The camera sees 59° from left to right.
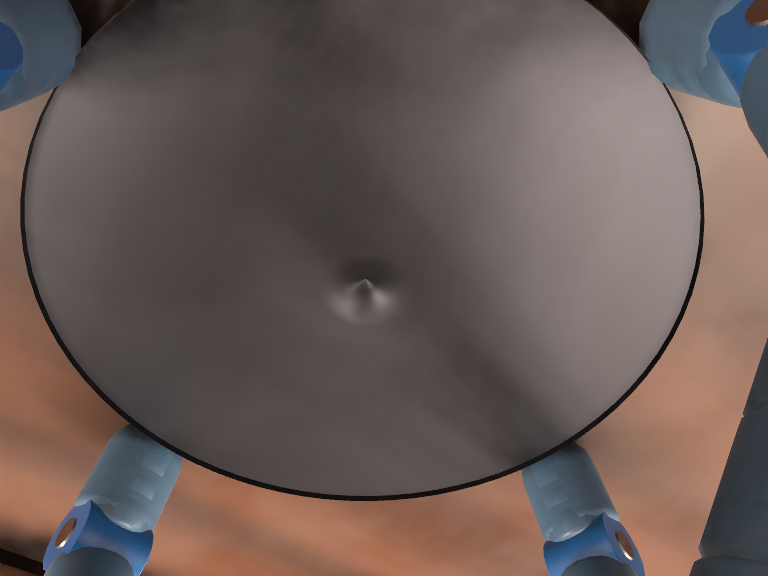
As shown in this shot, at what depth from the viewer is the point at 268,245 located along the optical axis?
12.6cm

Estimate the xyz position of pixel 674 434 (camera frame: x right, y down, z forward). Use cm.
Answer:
(7.5, 3.8, 17.3)

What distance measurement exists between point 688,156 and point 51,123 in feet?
0.353

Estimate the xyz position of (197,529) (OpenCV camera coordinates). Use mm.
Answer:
(-53, 69, 192)

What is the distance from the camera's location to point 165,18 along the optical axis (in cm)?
10.1

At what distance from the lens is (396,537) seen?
19.7 centimetres

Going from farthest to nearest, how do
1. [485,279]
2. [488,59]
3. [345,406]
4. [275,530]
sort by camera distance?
1. [275,530]
2. [345,406]
3. [485,279]
4. [488,59]

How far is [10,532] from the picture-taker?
191mm

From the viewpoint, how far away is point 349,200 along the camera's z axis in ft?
0.394

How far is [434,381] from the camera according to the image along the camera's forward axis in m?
0.147

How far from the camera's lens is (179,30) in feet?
0.336

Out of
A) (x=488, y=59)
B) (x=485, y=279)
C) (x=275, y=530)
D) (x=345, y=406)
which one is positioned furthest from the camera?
(x=275, y=530)

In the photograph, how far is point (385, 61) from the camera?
0.106m

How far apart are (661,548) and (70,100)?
0.198 m

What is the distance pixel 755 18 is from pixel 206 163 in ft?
0.275

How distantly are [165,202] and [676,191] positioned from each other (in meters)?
0.091

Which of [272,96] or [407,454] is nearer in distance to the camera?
[272,96]

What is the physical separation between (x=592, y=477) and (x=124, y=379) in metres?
0.109

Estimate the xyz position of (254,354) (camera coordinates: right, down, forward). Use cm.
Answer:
(-2.7, 1.4, 14.1)

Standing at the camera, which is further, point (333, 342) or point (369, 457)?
point (369, 457)

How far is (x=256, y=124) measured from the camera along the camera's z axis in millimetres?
112

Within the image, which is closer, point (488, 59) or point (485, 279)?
point (488, 59)

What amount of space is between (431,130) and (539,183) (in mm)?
22
